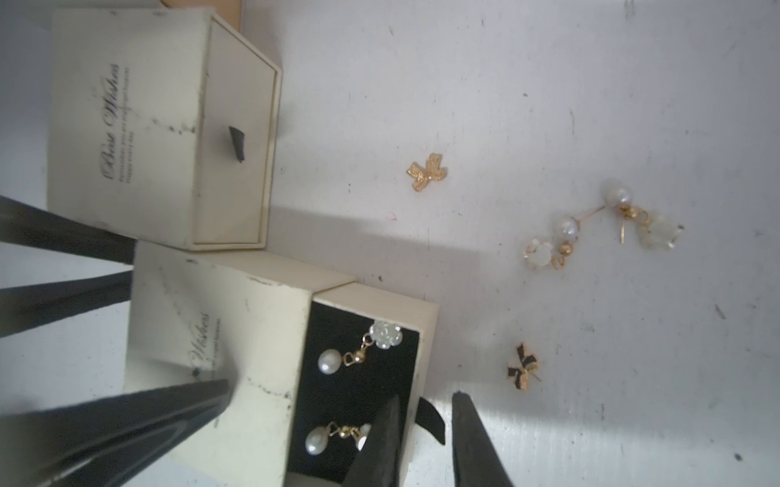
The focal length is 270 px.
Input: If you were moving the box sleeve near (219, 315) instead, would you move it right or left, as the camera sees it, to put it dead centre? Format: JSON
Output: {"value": "right"}
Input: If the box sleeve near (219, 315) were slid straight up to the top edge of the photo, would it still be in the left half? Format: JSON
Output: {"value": "yes"}
